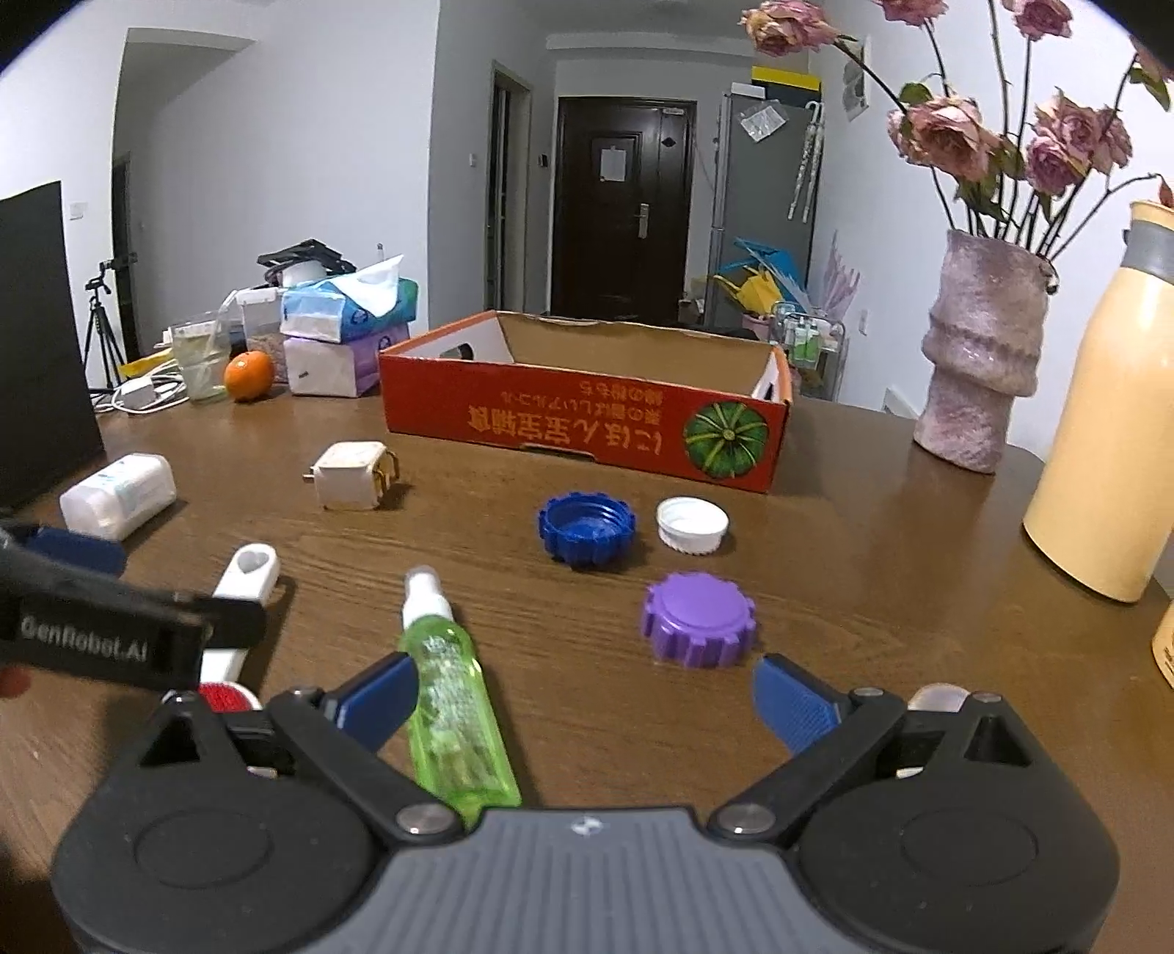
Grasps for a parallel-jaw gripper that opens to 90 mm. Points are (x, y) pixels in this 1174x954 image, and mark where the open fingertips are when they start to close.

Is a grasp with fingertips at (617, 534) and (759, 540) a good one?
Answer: No

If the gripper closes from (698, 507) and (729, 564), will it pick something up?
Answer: Yes

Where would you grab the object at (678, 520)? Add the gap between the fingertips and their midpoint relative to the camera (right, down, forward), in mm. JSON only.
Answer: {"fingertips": [[643, 521], [739, 546]], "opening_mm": 61, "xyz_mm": [61, 2, 326]}

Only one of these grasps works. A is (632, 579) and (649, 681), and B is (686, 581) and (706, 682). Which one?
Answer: B

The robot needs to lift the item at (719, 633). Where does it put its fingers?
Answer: [[621, 609], [771, 642]]

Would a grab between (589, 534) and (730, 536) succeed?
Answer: No

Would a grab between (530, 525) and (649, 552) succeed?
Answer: Yes

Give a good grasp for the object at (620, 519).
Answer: [[520, 537], [651, 544]]

